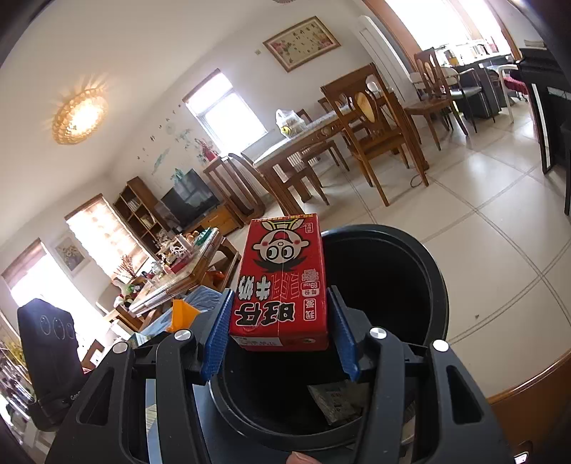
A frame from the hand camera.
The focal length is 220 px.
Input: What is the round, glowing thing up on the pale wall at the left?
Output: A lamp
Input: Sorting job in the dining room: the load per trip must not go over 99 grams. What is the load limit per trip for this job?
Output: 99 grams
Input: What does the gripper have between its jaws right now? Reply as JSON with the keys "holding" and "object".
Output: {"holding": true, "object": "red box with a cartoon animal face"}
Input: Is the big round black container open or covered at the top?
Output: Open
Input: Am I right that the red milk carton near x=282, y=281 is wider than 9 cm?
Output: No.
